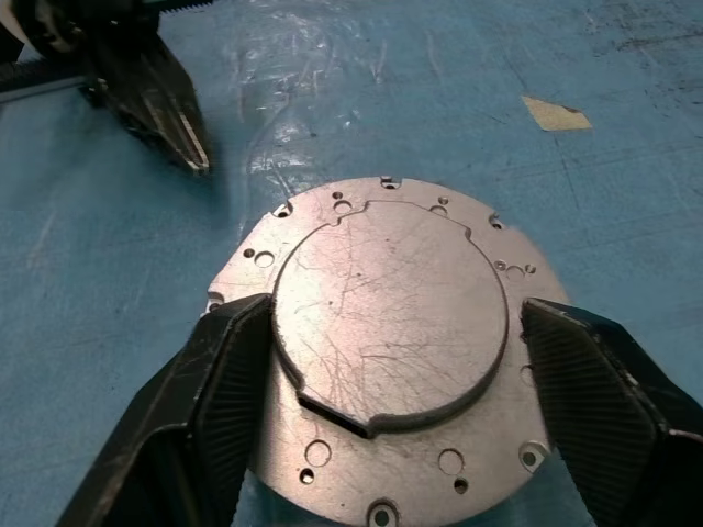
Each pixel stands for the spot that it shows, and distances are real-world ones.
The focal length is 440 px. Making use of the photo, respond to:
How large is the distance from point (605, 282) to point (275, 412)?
129mm

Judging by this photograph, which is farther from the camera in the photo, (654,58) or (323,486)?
(654,58)

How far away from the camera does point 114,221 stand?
179 mm

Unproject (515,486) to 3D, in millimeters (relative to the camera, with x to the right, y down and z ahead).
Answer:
(32, 42, 81)

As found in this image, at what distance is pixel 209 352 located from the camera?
71 mm

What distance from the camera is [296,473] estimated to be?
0.08 m

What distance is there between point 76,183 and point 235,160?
73 millimetres

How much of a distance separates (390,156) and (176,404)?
156 millimetres

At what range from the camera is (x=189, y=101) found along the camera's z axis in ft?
0.55

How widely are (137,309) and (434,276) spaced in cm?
11.1

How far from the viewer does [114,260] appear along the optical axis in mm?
168

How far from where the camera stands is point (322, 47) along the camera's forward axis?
0.24m

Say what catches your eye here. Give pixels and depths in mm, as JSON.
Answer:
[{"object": "lid", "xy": [391, 321], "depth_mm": 94}]

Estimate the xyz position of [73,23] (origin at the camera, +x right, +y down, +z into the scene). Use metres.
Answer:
(-0.108, -0.096, 0.167)

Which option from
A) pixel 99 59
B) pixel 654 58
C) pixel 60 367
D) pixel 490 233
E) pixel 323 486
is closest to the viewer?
pixel 323 486

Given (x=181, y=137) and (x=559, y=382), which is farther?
(x=181, y=137)

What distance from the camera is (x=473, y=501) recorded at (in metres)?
0.08

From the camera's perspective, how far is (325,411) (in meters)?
0.09
